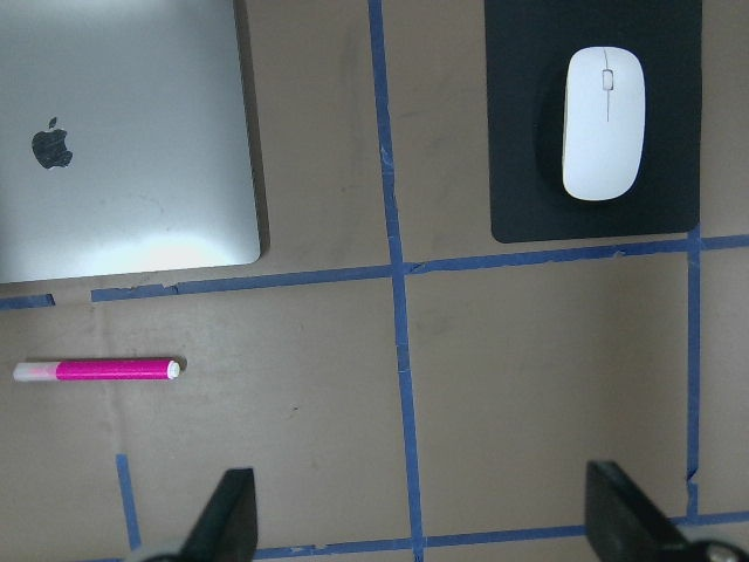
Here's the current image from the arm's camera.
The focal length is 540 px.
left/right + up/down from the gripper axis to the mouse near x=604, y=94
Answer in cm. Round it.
It's 15 cm to the right and 17 cm up in the gripper's frame.
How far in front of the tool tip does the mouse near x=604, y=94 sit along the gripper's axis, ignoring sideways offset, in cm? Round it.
Estimated 26 cm.
